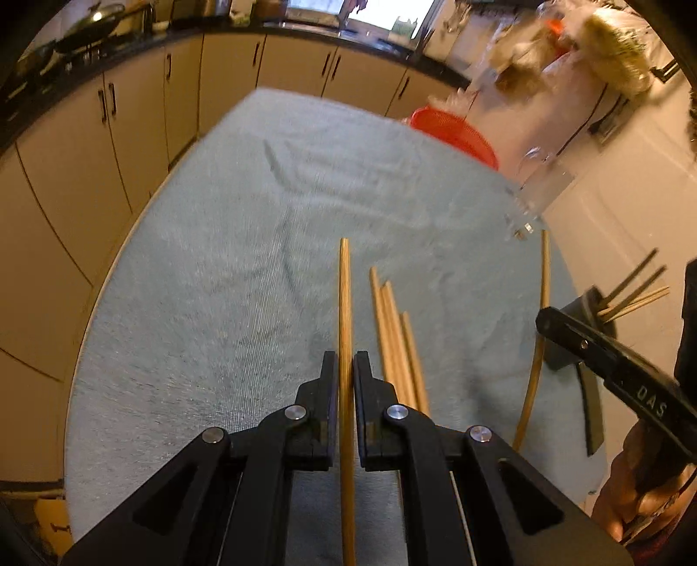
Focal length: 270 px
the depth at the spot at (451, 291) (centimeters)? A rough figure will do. approx. 27 cm
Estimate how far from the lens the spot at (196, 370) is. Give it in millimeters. approx. 157 mm
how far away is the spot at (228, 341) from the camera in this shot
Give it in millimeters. approx. 175 mm
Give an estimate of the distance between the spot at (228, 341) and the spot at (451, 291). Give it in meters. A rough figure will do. approx. 0.22 m
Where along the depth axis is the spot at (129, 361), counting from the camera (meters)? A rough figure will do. approx. 0.14 m
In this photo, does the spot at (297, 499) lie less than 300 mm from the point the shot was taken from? yes
